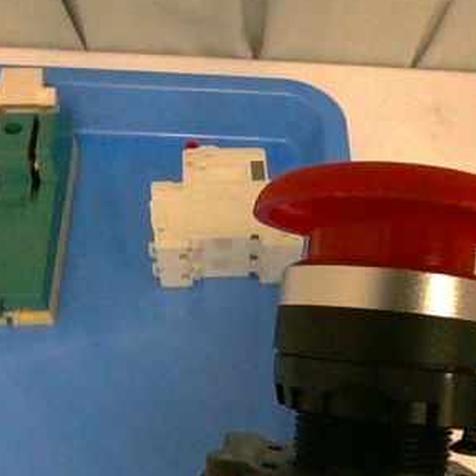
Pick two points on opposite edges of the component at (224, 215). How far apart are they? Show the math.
Real span ≈ 6.8 cm
Edge pixels: (220, 148), (228, 277)
Apparent span = √((228 - 220)² + (277 - 148)²) = 129 px
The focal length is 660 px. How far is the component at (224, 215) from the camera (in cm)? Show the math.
Distance = focal length × real span / apparent span = 660 × 6.8 / 129 = 34.8 cm
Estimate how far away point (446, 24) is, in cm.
42.2
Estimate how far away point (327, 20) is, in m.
0.414
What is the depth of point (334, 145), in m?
0.368
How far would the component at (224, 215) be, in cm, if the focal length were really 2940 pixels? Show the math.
Distance = focal length × real span / apparent span = 2940 × 6.8 / 129 = 155.0 cm
